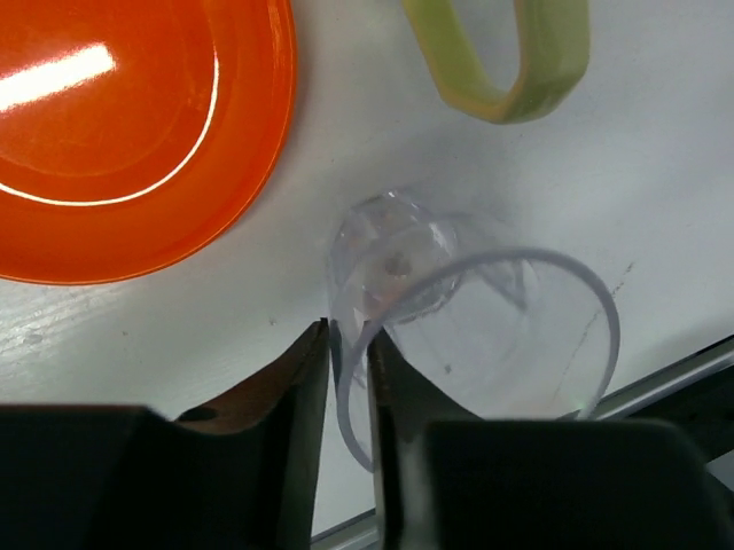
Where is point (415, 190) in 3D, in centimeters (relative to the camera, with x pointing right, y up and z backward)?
(2.2, 3.8, -19.3)

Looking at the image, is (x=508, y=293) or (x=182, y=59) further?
(x=508, y=293)

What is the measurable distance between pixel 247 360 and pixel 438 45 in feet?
0.487

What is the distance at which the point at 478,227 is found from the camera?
20.8 centimetres

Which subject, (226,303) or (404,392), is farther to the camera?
(226,303)

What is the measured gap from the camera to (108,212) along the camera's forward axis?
0.518 feet

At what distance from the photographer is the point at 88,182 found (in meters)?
0.154

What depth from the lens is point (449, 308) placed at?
214 millimetres

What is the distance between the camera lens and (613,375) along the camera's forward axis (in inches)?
10.72

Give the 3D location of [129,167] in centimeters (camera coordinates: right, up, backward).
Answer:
(-8.2, 3.8, -15.5)

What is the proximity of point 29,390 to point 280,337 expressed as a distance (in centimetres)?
10.4

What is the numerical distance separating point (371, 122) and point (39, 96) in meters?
0.113

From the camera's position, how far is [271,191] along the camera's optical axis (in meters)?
0.178

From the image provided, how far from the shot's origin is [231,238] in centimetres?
18.1

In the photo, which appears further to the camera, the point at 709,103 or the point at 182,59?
the point at 709,103

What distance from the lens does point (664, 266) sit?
0.817ft

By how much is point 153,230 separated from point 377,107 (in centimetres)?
9.7

